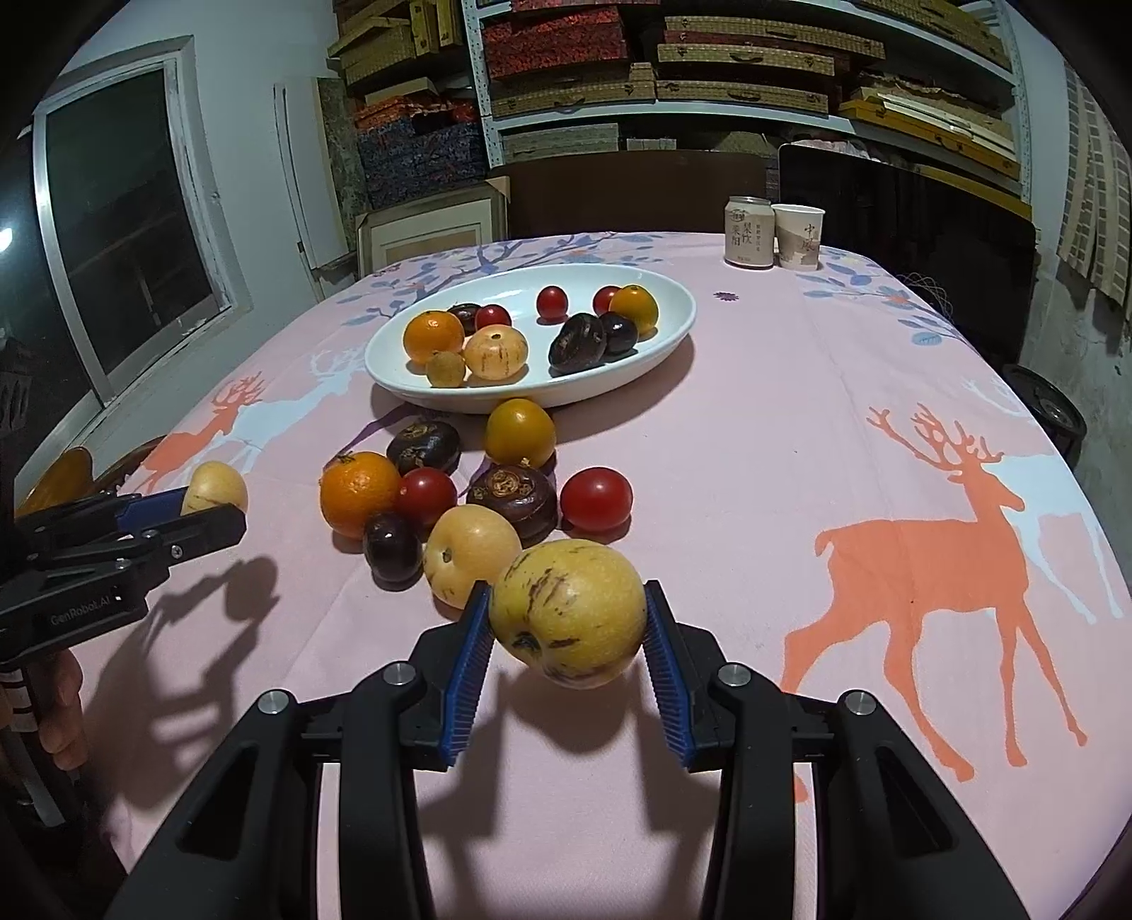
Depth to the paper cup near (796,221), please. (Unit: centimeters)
41.2 cm.
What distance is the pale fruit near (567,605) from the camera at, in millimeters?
97 mm.
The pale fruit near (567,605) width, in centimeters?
3.8 cm.
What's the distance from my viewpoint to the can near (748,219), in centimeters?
42.4 cm.
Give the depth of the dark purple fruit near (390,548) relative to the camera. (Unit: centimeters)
17.5 cm.
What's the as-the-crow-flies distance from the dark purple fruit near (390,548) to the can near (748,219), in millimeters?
518 mm.
